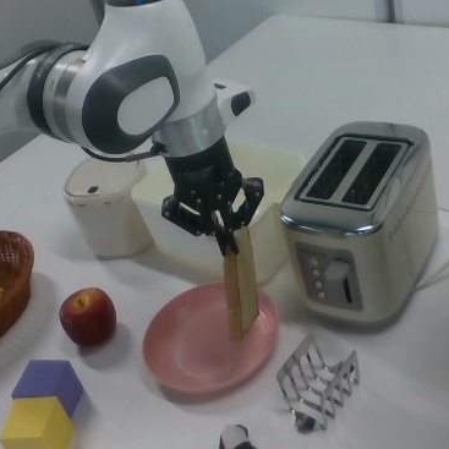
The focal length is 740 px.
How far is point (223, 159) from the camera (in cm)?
84.7
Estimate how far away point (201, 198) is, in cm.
88.0
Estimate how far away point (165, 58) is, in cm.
74.2
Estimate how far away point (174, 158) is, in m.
0.84
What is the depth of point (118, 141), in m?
0.71
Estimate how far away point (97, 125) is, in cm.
69.7
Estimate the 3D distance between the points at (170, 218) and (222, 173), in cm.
10.2
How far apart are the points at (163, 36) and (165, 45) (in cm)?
1.0
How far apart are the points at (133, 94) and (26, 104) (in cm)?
12.7
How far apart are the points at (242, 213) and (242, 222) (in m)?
0.01
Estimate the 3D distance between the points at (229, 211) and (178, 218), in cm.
6.4
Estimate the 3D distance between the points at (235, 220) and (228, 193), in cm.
4.7
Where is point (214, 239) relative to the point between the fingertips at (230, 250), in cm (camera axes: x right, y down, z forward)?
-1.9, -1.6, -2.0
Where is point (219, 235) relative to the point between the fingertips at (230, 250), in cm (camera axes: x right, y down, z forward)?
-1.3, -2.2, -2.8
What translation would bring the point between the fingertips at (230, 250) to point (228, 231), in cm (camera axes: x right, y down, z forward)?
-0.2, -2.7, -3.3
